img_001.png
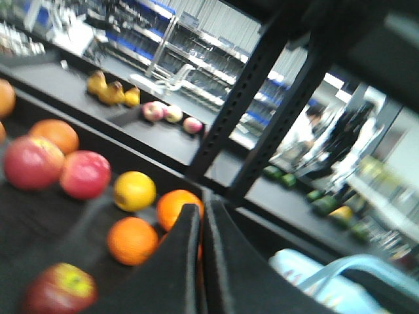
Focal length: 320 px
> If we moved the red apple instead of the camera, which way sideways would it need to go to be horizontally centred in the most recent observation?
Right.
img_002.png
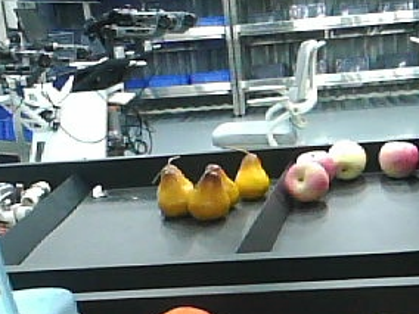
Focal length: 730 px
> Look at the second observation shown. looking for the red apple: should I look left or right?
Right.
